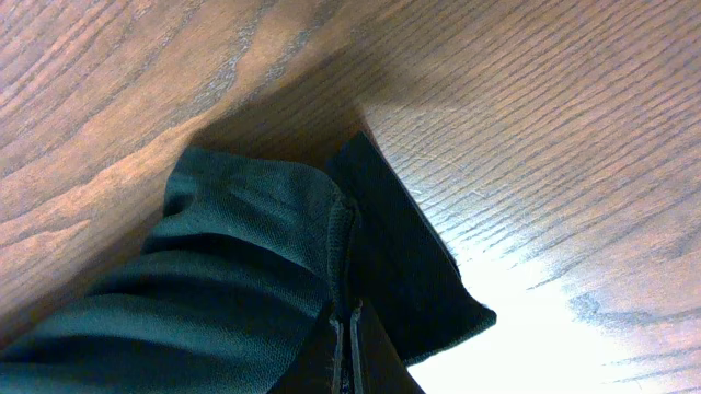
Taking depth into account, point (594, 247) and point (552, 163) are 2.1 in apart.
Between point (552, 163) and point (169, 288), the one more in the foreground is point (552, 163).
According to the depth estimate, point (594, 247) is 7.4 in from the camera.
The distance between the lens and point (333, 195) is 7.3 in.
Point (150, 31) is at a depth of 7.3 in.
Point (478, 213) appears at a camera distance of 7.5 in.
